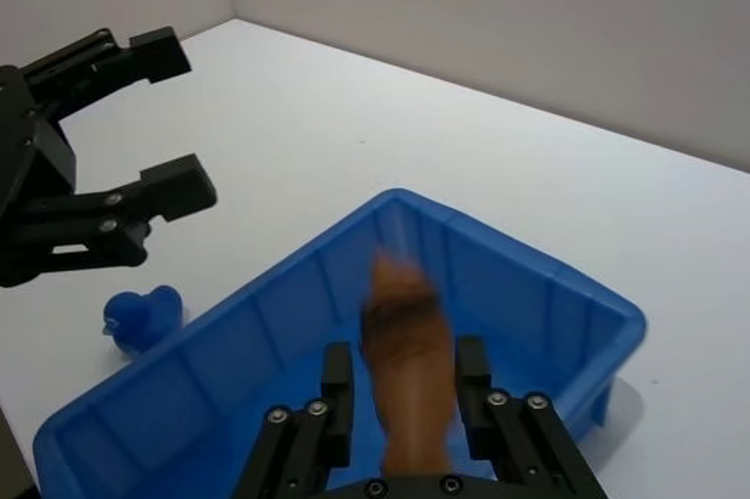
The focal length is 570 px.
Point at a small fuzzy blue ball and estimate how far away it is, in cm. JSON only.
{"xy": [144, 319], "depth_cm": 36.9}
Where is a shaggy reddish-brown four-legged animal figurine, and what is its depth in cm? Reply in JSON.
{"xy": [405, 344], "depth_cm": 16.8}
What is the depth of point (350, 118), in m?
0.596
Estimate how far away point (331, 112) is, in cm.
61.4
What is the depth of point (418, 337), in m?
0.169
